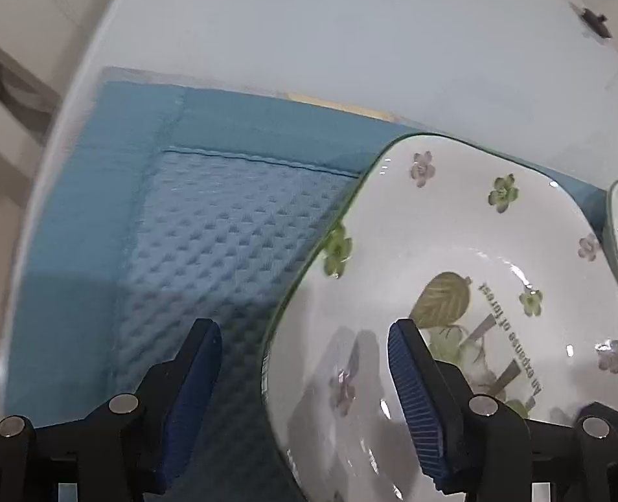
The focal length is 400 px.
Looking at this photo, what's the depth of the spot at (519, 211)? roughly 16.9 centimeters
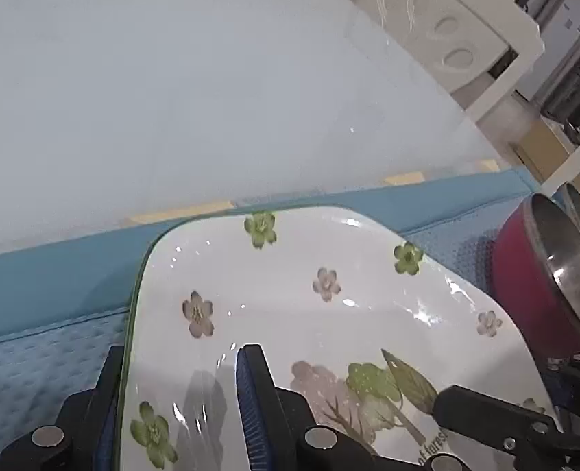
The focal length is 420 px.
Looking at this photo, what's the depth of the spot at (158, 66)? roughly 27.1 centimeters
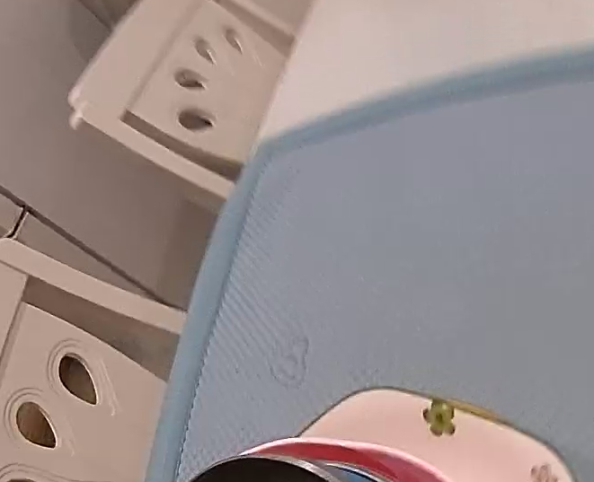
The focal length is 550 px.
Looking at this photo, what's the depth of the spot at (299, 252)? roughly 38.8 centimeters
